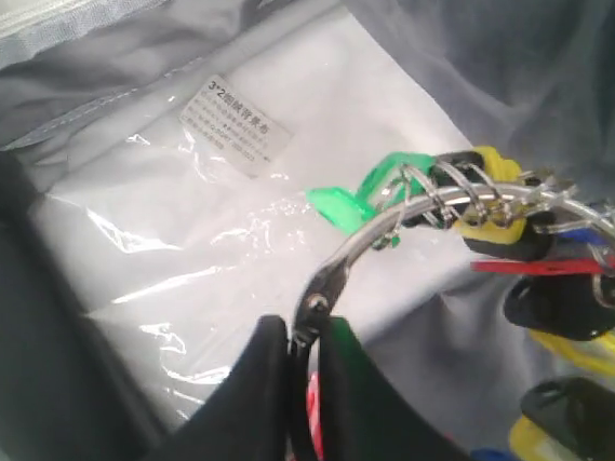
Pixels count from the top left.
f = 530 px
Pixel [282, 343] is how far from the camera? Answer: 100 mm.
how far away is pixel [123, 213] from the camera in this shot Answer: 265 mm.
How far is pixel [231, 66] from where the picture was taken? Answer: 268 mm.
